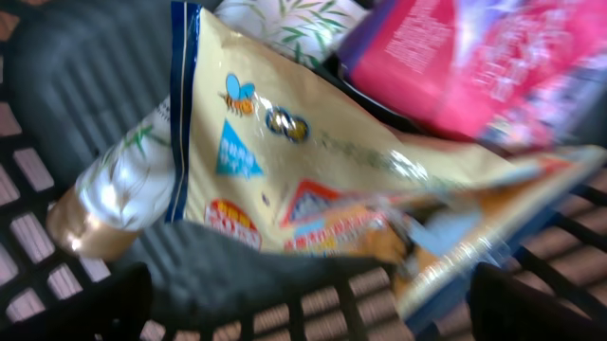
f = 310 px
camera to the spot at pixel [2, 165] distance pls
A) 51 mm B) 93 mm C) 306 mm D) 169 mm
D) 169 mm
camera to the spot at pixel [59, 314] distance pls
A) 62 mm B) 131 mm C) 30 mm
A) 62 mm
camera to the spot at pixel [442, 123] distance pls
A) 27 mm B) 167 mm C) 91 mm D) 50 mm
B) 167 mm
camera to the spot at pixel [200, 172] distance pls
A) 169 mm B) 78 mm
A) 169 mm
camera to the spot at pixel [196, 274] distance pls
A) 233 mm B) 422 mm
A) 233 mm
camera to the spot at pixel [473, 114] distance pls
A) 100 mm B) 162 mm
B) 162 mm
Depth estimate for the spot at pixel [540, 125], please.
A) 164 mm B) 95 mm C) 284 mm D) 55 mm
A) 164 mm
